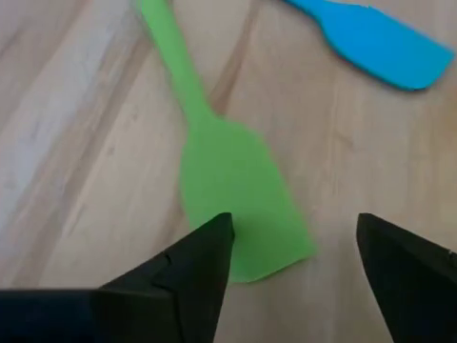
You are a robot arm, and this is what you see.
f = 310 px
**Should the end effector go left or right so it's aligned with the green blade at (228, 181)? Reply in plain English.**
For alignment with the green blade at (228, 181), the direction of travel is left.

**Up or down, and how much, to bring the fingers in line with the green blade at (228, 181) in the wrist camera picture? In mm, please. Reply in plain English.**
Measured in the wrist cam image, the green blade at (228, 181)'s vertical distance from the end effector's aim line is 10 millimeters up.

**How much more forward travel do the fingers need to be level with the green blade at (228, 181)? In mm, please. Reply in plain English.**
Counting only the direction the gripper points, the green blade at (228, 181) is ahead of the jaw tips by 17 millimeters.

